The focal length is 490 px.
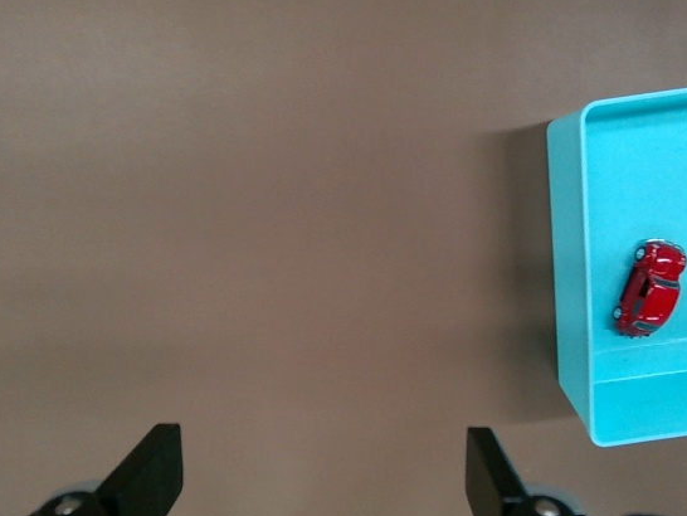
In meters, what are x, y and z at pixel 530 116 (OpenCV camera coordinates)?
(0.190, -0.144, 0.487)

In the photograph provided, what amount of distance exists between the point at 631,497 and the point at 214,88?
0.677 m

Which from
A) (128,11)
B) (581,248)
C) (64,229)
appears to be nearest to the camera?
(581,248)

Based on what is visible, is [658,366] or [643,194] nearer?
[643,194]

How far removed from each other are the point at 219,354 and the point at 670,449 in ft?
1.794

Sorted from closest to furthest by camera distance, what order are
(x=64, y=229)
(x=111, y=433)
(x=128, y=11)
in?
(x=128, y=11)
(x=64, y=229)
(x=111, y=433)

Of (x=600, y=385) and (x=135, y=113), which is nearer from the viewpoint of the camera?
(x=135, y=113)

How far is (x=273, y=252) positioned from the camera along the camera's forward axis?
526 millimetres

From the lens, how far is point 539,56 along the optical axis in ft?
1.555

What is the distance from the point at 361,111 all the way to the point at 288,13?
116 mm

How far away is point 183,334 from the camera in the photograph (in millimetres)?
550

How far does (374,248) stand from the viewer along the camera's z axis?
52.2 cm

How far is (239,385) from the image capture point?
1.845 feet

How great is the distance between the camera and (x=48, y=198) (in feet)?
1.707

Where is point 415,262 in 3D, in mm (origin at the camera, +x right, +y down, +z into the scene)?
(78, 5, 524)

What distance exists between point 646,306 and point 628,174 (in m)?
0.139

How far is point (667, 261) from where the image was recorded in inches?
19.37

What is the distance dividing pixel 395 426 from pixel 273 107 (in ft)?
1.248

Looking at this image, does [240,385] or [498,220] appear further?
[240,385]

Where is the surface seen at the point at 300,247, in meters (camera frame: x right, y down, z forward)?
(-0.046, -0.011, 0.524)

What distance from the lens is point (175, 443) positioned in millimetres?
148

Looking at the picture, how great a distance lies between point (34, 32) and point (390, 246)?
1.349ft

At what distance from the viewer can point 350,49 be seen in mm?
478
